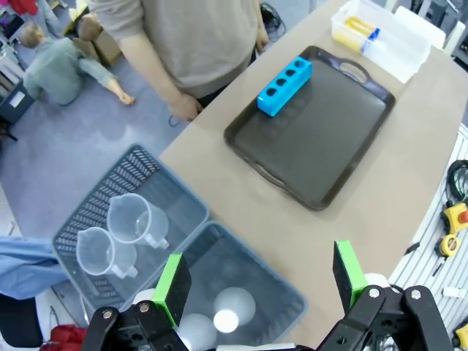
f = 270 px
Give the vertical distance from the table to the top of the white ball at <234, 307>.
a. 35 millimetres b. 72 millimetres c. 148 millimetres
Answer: c.
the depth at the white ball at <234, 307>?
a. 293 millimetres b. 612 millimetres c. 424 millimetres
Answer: c.
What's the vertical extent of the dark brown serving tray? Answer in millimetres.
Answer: 18 millimetres
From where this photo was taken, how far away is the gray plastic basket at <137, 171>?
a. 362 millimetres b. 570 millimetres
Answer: b.
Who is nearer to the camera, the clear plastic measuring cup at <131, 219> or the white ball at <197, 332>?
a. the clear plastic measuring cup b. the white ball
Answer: b.
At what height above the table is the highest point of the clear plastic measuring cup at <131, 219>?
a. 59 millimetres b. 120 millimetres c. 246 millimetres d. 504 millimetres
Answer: b.
